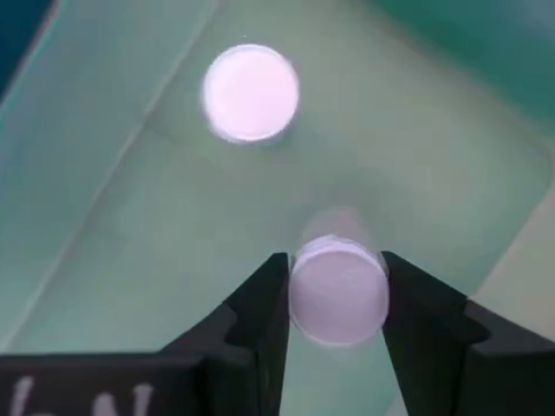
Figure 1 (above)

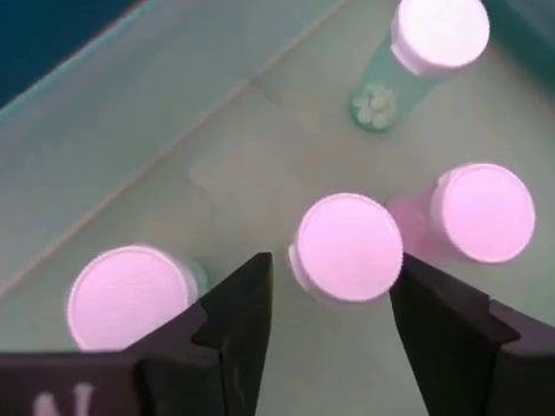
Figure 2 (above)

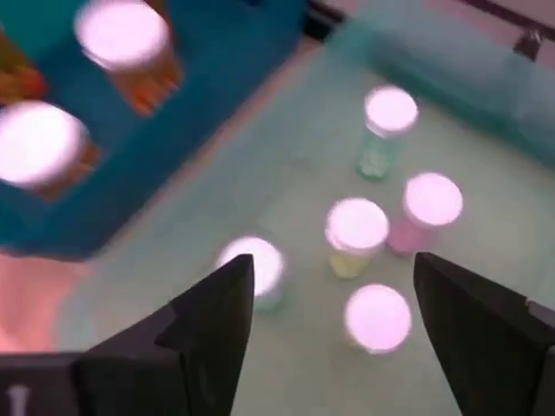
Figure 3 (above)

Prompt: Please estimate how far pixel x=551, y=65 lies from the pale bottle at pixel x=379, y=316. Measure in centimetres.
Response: Roughly 22.9 centimeters.

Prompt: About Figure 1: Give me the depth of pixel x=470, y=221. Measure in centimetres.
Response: It's roughly 15.3 centimeters from the lens.

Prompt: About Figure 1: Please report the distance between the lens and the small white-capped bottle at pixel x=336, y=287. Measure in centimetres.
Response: Depth: 9.2 centimeters.

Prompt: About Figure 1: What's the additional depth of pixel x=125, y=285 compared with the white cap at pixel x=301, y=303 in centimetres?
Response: It's 7.4 centimeters farther away.

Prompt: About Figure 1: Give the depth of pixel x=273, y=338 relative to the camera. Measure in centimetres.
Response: 7.3 centimeters.

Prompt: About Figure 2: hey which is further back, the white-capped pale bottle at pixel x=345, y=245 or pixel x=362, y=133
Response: Pixel x=362, y=133, by depth.

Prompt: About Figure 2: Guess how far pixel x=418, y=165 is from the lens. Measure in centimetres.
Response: It's 14.8 centimeters away.

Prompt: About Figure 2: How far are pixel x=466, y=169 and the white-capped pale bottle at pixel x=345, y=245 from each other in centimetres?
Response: Around 3.9 centimeters.

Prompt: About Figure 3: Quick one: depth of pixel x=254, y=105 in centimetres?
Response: 26.3 centimeters from the camera.

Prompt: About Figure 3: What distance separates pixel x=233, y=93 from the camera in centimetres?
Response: 24.2 centimeters.

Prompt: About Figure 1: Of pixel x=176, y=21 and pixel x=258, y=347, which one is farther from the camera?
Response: Probably pixel x=176, y=21.

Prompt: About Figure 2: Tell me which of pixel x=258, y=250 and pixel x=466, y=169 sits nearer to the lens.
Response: Pixel x=466, y=169, I think.

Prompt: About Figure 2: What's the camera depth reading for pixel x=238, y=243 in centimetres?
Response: Roughly 14.2 centimeters.

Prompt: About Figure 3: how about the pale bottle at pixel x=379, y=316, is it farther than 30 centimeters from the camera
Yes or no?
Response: No.

